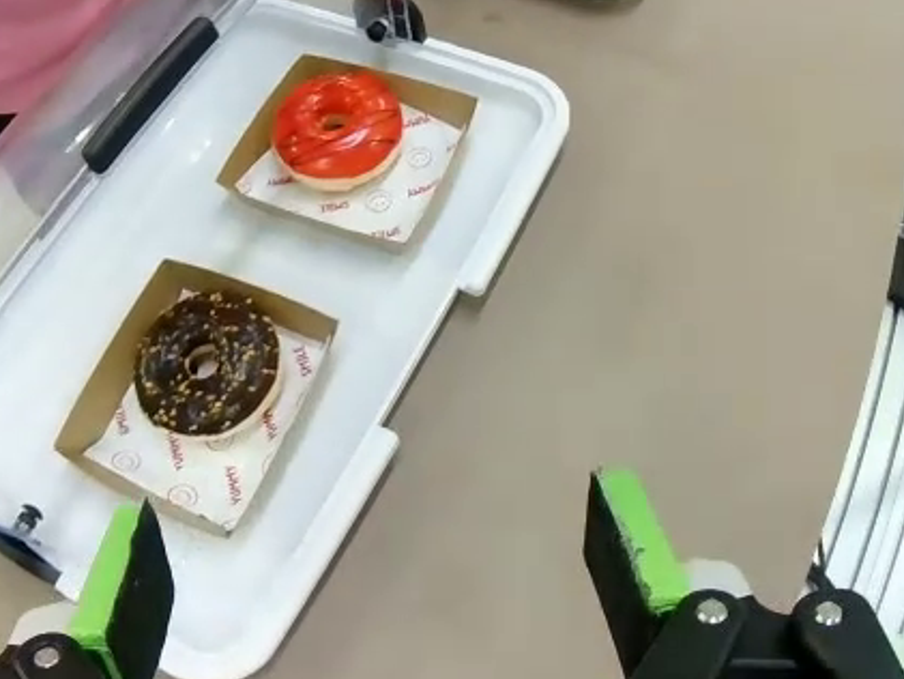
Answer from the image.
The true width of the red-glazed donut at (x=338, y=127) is 9 centimetres.
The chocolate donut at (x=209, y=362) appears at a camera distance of 46 centimetres.
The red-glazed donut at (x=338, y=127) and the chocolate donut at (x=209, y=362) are 18 centimetres apart.
